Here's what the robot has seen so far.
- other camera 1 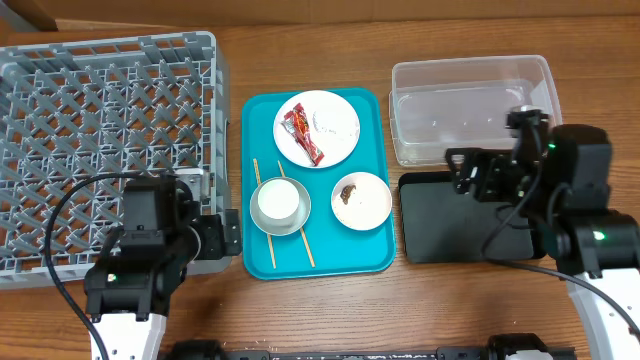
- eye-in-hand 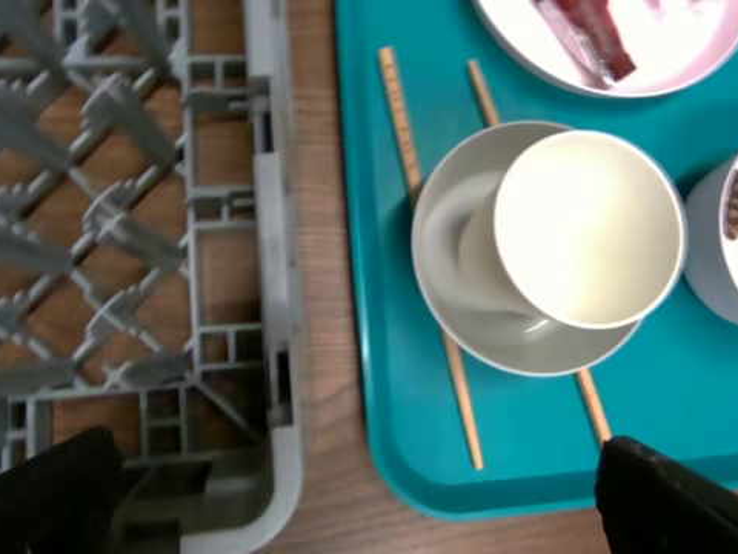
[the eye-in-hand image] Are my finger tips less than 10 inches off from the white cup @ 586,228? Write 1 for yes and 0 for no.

1

